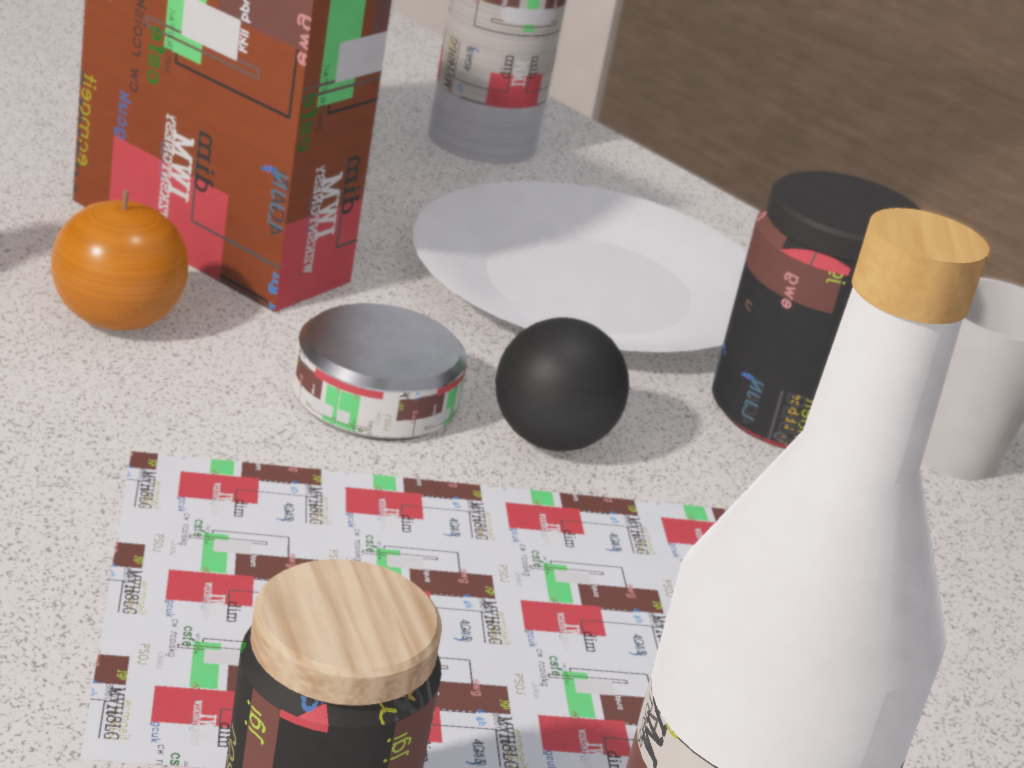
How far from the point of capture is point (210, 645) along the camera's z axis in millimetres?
740

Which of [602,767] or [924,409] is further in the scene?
[602,767]

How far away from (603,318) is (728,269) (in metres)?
0.106

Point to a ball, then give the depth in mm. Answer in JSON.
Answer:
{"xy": [562, 384], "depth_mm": 876}

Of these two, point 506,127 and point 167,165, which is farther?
point 506,127

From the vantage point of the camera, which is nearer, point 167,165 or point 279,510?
point 279,510

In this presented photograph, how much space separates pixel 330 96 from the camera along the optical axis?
3.110ft

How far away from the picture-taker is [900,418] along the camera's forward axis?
46.3 centimetres

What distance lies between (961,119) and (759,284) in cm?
291.7

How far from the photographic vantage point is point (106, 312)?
0.916 metres

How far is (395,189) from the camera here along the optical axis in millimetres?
1159

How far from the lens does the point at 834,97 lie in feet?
12.073

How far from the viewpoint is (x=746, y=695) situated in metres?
0.485

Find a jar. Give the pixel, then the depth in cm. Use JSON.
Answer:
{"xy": [336, 671], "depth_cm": 57.3}

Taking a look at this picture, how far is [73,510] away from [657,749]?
14.68 inches

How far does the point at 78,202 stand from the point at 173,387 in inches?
8.11

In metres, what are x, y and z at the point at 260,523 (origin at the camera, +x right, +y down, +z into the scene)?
(-0.113, 0.062, 0.819)

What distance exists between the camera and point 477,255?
3.549ft

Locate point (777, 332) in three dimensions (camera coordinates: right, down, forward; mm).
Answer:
(135, -26, 929)
